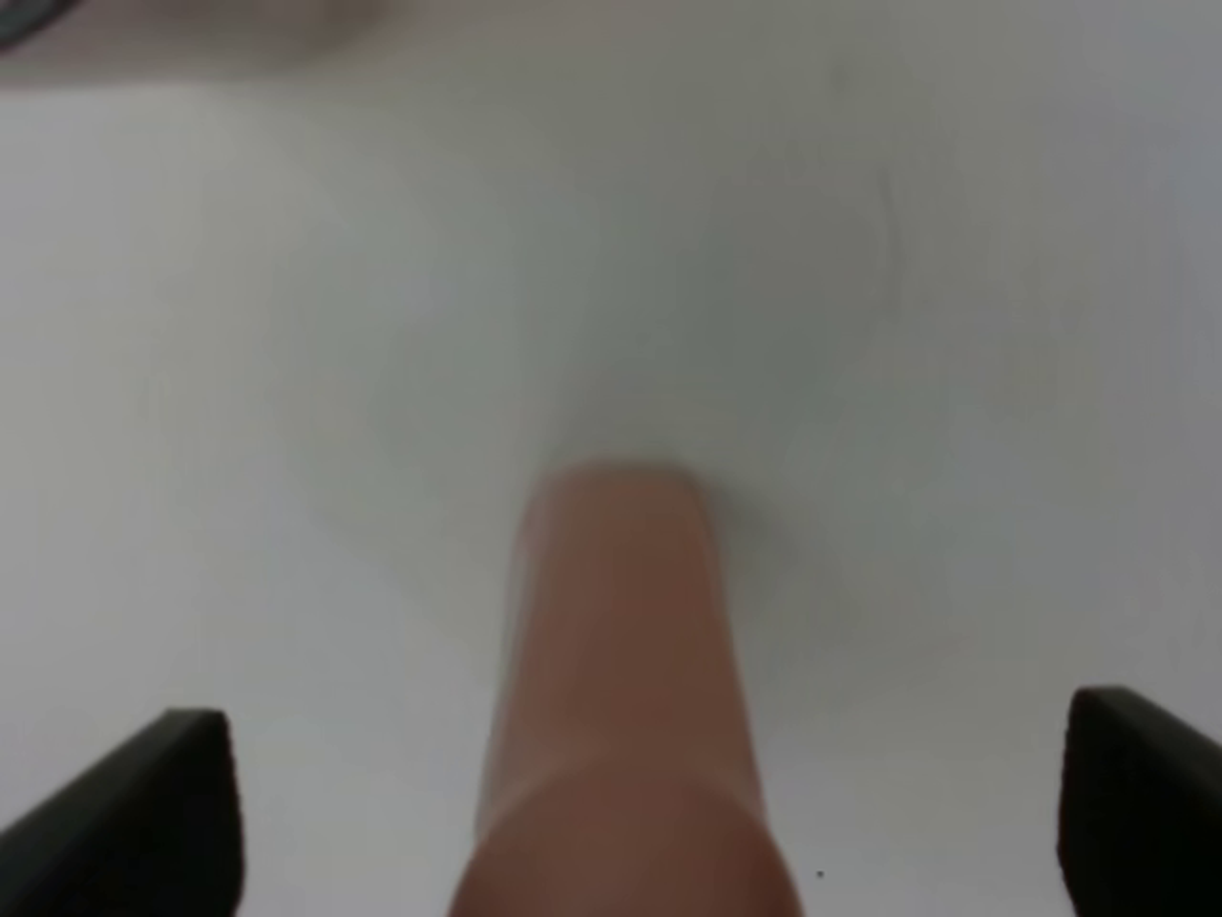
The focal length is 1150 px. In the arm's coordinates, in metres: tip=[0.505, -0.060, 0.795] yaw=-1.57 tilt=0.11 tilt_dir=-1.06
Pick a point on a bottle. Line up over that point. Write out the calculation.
Bottle: at (125, 46)
Going straight down, the gripper lands at: (603, 542)
Error right in the picture ≈ -0.061 m
Error up in the picture ≈ 0.070 m
Picture right, in the arm's axes = (cos(yaw), sin(yaw)) = (cos(-1.57), sin(-1.57)) = (0.001, -1.000)
Picture up, in the arm's axes = (-sin(yaw), cos(yaw)) = (1.000, 0.001)
Move = error right × picture right + error up × picture up = -0.061 × (0.001, -1.000) + 0.070 × (1.000, 0.001) = (0.070, 0.061) m
New position = tip + move = (0.505, -0.060) + (0.070, 0.061) = (0.575, 0.001) m
Distance to move = √(0.070² + 0.061²) = 0.093 m
Lined up before the move (within 0.02 m)? 0.093 ≥ 0.02, so no
